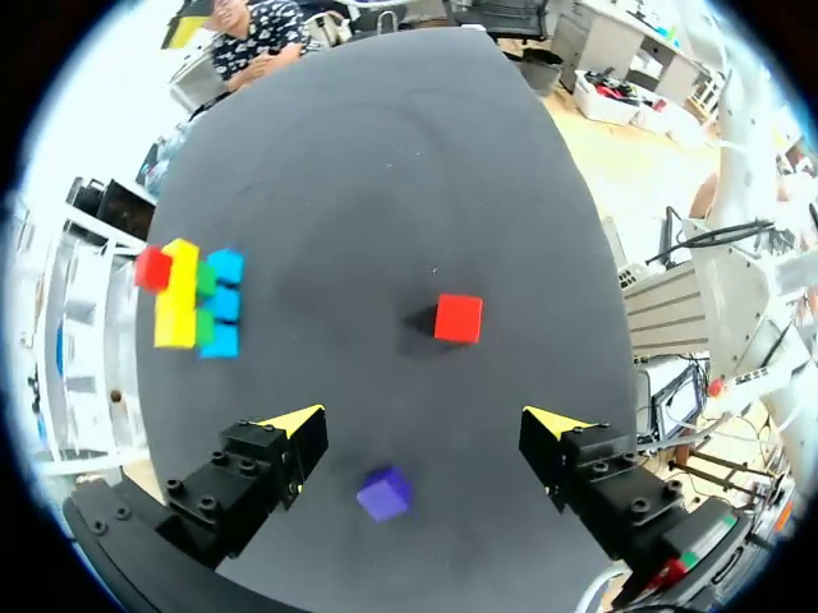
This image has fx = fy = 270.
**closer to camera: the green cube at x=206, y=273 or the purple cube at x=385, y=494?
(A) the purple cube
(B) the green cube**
A

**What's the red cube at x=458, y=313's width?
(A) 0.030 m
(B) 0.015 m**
A

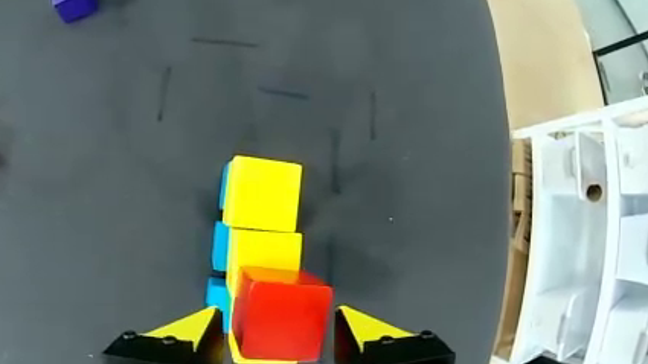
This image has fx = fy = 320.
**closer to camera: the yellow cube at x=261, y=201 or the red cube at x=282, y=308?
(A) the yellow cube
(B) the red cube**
B

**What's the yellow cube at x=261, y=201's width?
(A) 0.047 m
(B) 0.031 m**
B

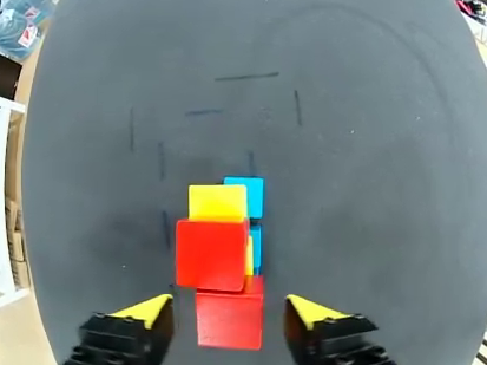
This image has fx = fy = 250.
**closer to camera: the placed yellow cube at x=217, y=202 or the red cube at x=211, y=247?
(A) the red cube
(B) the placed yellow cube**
A

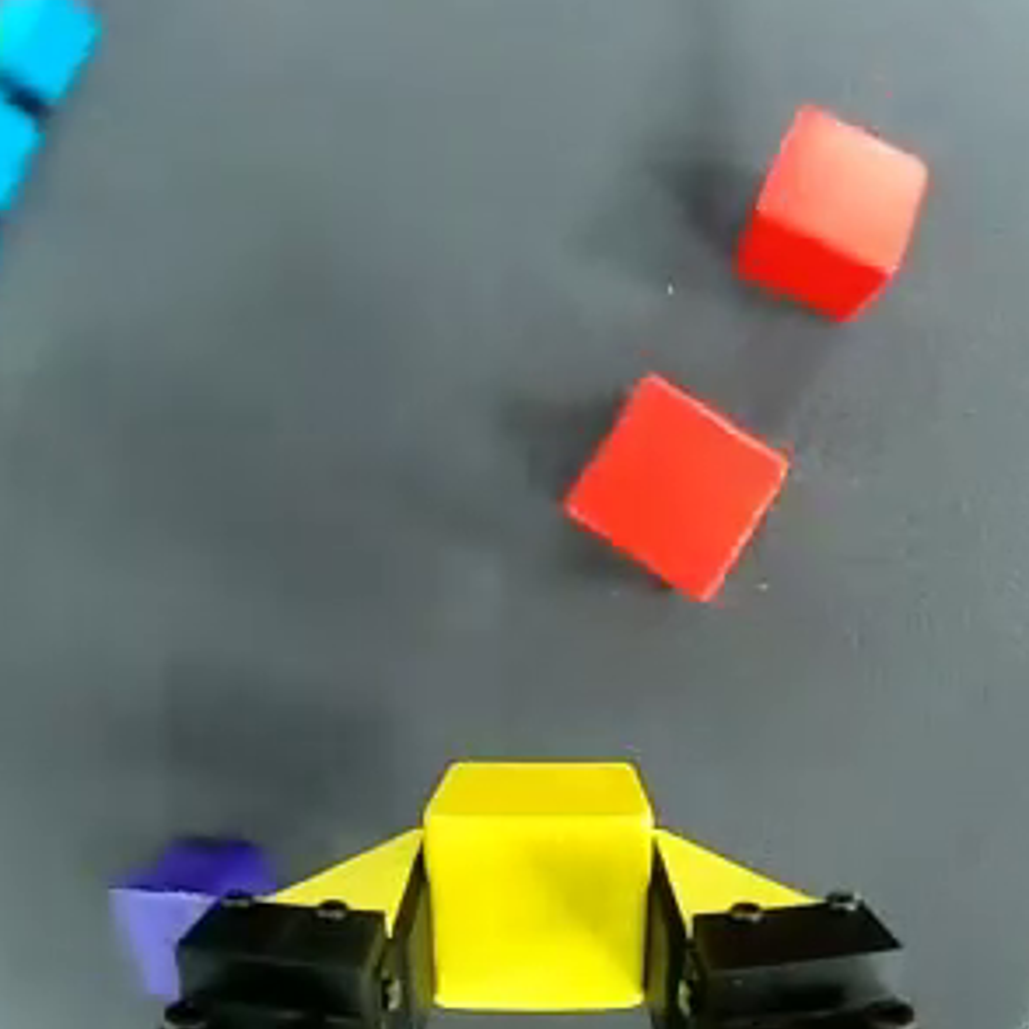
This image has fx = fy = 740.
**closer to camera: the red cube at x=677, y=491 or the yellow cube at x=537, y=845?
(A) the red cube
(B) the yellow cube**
B

